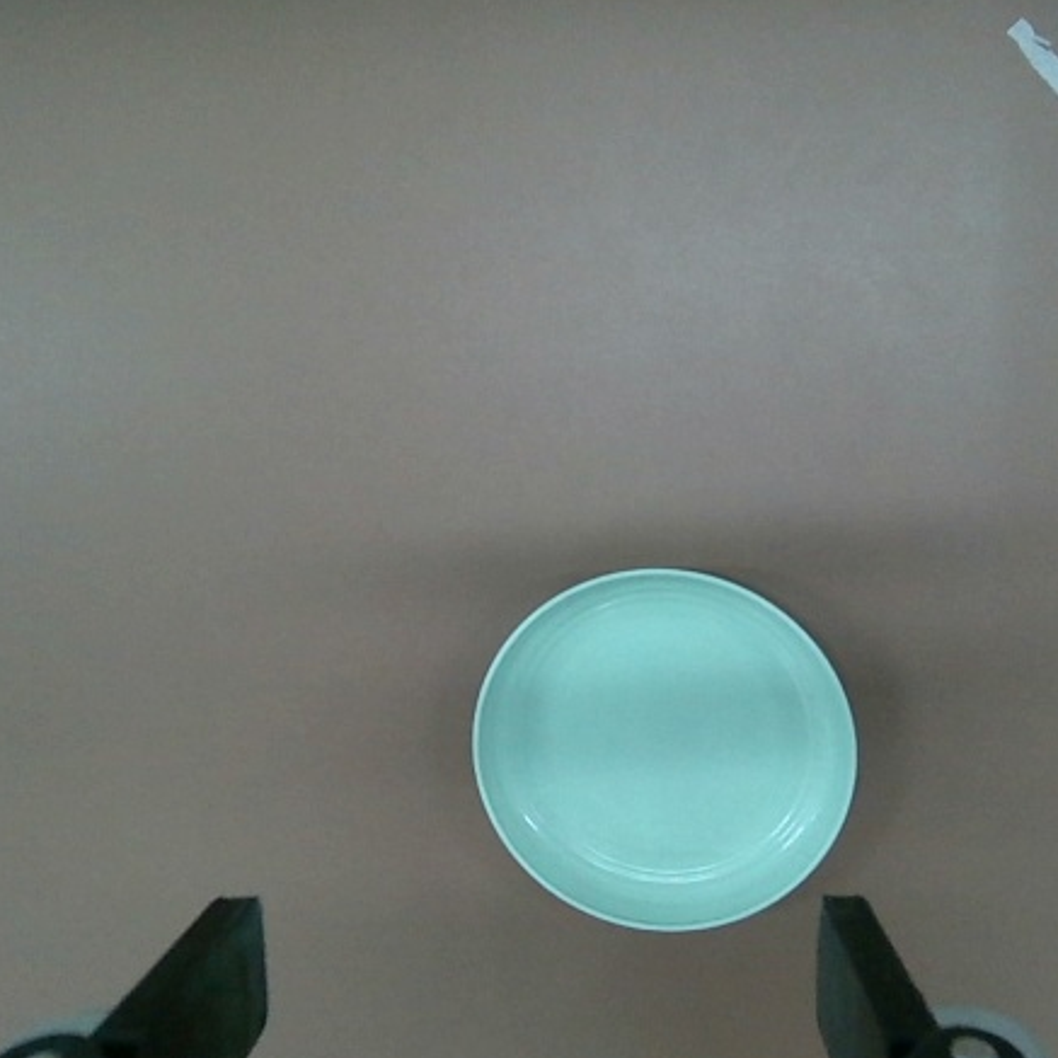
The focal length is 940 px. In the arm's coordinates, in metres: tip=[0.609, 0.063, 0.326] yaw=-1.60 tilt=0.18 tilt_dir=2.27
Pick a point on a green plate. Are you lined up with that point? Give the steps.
Green plate: at (669, 756)
Going straight down, the gripper lands at: (667, 550)
Error right in the image ~ 0.000 m
Error up in the image ~ -0.110 m
Image right, in the arm's axes = (cos(yaw), sin(yaw)) = (cos(-1.60), sin(-1.60)) = (-0.029, -1.000)
Image up, in the arm's axes = (-sin(yaw), cos(yaw)) = (1.000, -0.029)
Move = error right * image right + error up * image up = 0.000 * (-0.029, -1.000) + (-0.110) * (1.000, -0.029) = (-0.110, 0.003) m
Target = tip + move = (0.609, 0.063) + (-0.110, 0.003) = (0.499, 0.066) m
Distance to move = sqrt((-0.110)**2 + 0.003**2) = 0.110 m
Lined up (within 0.02 m)? 0.110 >= 0.02, so no
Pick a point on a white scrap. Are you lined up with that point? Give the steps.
White scrap: at (1039, 54)
Going straight down, the gripper lands at: (667, 550)
Error right in the image ~ 0.172 m
Error up in the image ~ 0.230 m
Image right, in the arm's axes = (cos(yaw), sin(yaw)) = (cos(-1.60), sin(-1.60)) = (-0.029, -1.000)
Image up, in the arm's axes = (-sin(yaw), cos(yaw)) = (1.000, -0.029)
Move = error right * image right + error up * image up = 0.172 * (-0.029, -1.000) + 0.230 * (1.000, -0.029) = (0.225, -0.179) m
Target = tip + move = (0.609, 0.063) + (0.225, -0.179) = (0.834, -0.116) m
Distance to move = sqrt(0.225**2 + (-0.179)**2) = 0.288 m
Lined up (within 0.02 m)? 0.288 >= 0.02, so no
